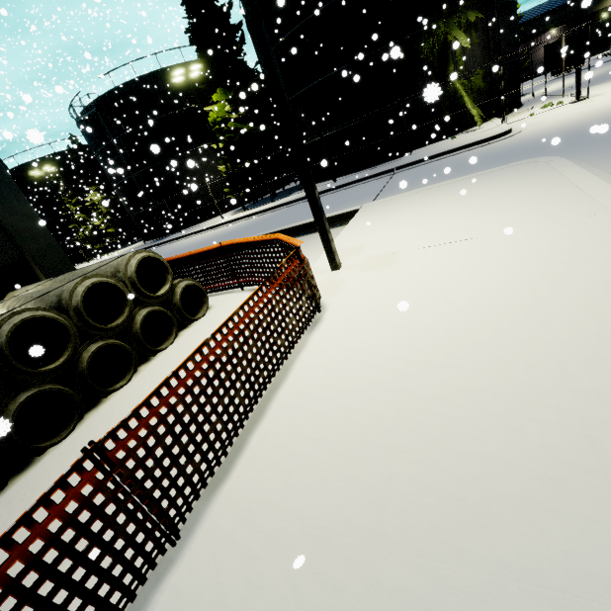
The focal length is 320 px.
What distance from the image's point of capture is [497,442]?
7.36 ft

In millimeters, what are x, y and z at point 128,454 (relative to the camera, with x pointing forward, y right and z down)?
(2171, -1224, 1028)

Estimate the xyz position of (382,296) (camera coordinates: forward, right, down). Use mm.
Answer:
(4748, 1152, -138)

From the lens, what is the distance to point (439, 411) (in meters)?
2.62

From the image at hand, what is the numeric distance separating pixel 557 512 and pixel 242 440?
2.46 m

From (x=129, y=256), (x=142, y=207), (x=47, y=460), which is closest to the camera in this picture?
(x=47, y=460)

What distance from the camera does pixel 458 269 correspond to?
465 centimetres

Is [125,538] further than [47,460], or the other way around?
[47,460]

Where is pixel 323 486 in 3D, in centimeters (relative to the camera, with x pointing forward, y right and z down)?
(239, 14, 138)

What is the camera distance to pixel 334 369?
3.61 m

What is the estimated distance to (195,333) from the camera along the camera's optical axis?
21.1ft

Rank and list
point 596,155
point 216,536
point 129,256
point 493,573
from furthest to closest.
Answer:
point 596,155
point 129,256
point 216,536
point 493,573

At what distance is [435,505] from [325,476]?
82 centimetres

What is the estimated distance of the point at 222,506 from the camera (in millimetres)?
2549

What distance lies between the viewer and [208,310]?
7418 mm

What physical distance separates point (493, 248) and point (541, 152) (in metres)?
7.93

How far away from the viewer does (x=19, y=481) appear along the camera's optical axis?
13.4 feet

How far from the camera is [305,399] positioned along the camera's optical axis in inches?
131

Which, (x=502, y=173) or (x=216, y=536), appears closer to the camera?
(x=216, y=536)

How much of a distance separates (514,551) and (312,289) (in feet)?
11.9

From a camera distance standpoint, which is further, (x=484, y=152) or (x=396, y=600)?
(x=484, y=152)

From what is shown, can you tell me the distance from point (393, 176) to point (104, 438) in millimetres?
16807

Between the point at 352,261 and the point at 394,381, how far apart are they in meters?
3.77
